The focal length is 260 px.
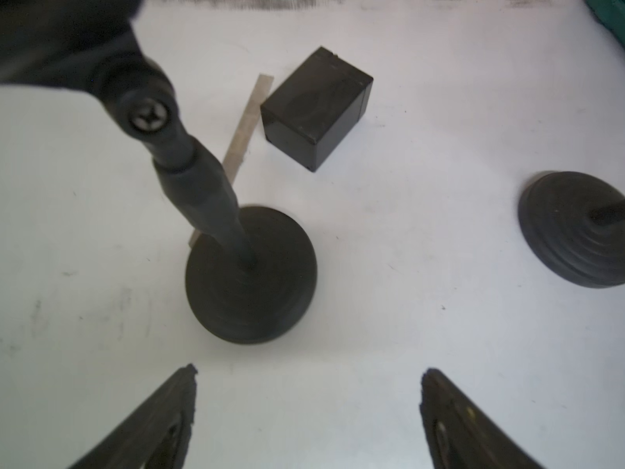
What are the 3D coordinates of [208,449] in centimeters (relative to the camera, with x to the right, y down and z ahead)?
(-7.5, 14.6, 18.9)

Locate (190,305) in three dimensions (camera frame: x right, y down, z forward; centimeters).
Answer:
(-10.0, 5.4, 21.4)

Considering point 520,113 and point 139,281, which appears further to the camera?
point 520,113

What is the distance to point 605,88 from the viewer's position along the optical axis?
13.40 inches

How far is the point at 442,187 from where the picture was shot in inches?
10.90

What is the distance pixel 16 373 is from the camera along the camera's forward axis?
201mm

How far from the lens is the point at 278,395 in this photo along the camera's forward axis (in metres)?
0.203

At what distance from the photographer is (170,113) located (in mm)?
77

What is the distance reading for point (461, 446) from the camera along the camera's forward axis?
0.070 meters

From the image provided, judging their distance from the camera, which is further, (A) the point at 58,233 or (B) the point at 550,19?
(B) the point at 550,19

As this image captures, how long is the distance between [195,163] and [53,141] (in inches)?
12.06

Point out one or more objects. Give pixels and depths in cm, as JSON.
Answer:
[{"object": "thin metal strip", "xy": [248, 121], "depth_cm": 30.0}, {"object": "black box", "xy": [314, 107], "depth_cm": 25.3}]

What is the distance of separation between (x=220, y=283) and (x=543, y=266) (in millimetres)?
300

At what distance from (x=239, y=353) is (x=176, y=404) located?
0.462 feet

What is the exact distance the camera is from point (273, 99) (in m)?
0.255

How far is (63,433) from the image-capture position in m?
0.189

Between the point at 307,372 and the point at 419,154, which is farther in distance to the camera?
the point at 419,154

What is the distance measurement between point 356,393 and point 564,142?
35.1 cm
